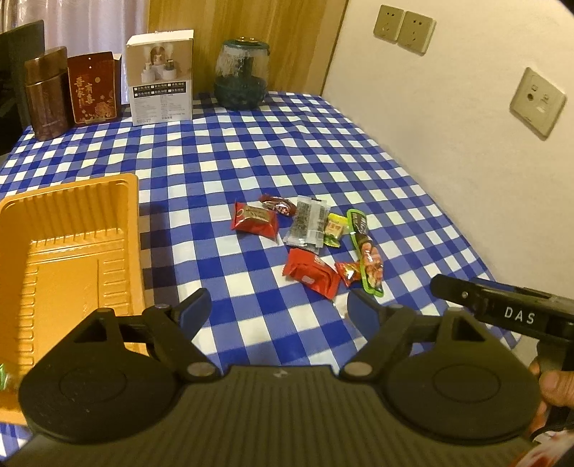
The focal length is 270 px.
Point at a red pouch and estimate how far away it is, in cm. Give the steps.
Pixel: (304, 266)
Edges: (287, 258), (338, 285)
Span in the image = √((338 − 287)² + (285 − 258)²) = 58 px
True span ≈ 6.6 cm
Depth = focal length × true span ÷ span in the image = 270 × 6.6 ÷ 58 = 30.7 cm
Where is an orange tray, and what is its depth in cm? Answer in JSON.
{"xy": [70, 240], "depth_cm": 27.2}
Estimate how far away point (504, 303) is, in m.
0.121
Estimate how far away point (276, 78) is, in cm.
66.5
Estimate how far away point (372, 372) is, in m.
0.058
